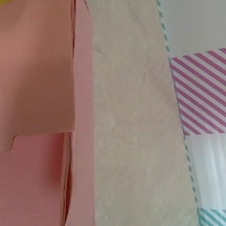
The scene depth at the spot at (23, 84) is 9.3 centimeters.
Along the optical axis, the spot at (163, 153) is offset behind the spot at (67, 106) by 26.7 centimeters.
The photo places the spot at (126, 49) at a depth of 32.2 centimeters.
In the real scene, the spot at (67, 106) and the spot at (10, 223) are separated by 8.7 centimeters, point to point.
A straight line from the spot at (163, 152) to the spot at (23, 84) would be 28.1 centimeters long.
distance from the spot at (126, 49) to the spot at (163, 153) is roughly 10.6 centimeters
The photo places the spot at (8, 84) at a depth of 9.2 centimeters.
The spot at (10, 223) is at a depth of 15.8 centimeters.
